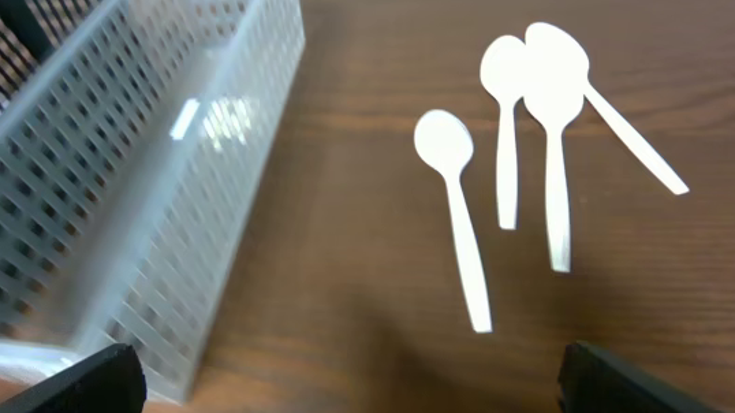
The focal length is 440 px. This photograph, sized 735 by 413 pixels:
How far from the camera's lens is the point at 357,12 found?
0.425 m

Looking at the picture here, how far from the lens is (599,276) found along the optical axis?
23.4cm

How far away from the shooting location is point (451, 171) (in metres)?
0.289

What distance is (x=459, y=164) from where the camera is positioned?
0.292 metres

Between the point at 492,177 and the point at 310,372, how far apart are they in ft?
0.527

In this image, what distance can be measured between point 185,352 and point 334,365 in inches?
2.87

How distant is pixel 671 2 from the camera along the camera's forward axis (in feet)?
1.243

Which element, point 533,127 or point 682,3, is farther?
point 682,3

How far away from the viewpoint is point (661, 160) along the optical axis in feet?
0.908

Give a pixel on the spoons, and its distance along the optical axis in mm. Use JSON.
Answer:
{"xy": [511, 137], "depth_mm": 302}

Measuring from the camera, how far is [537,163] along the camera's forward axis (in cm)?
28.6

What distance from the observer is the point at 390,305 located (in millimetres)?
236

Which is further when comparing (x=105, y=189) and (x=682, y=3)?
(x=682, y=3)

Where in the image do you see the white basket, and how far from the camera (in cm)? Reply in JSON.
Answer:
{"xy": [114, 178], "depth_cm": 30.7}

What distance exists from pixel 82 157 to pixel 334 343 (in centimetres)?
20.6

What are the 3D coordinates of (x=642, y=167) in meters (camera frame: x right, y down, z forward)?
(0.166, -0.023, 0.275)

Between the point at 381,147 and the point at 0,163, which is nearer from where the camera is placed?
the point at 0,163

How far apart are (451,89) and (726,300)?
0.210 metres

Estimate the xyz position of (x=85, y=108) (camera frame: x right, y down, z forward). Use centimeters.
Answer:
(-18.6, -6.4, 28.2)
